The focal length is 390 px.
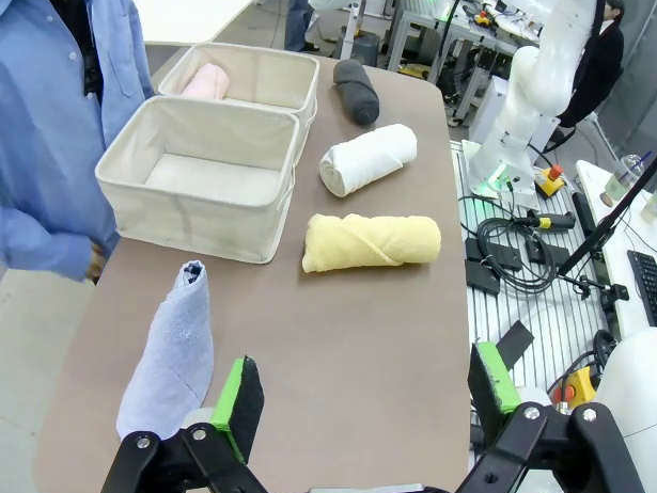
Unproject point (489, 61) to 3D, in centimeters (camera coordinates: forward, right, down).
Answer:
(223.4, 108.2, -124.0)

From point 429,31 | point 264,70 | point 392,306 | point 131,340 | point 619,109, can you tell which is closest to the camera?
point 131,340

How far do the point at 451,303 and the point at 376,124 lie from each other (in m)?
0.472

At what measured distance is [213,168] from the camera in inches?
27.70

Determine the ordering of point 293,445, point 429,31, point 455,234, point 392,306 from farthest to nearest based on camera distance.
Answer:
point 429,31 > point 455,234 > point 392,306 > point 293,445

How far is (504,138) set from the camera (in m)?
0.927

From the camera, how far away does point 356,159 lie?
0.681 m

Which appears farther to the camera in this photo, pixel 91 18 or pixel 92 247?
pixel 92 247

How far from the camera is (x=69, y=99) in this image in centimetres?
48.5

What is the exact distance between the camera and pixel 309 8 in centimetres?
255.6

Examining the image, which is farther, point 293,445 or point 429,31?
point 429,31

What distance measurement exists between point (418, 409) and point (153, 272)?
0.447m

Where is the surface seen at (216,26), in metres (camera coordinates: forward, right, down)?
(1.132, -0.379, -0.751)

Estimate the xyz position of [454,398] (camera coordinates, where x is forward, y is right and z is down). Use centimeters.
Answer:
(52.3, 18.7, 22.5)

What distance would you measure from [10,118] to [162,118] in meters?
0.289

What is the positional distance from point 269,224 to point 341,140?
1.188ft

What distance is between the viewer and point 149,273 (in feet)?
1.830

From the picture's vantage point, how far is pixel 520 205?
1.010m

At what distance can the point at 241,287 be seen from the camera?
1.890ft

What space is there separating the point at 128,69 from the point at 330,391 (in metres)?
0.628

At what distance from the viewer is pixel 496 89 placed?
208.2 cm

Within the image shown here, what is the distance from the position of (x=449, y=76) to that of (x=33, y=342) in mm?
2887

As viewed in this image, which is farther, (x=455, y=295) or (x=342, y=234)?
(x=455, y=295)
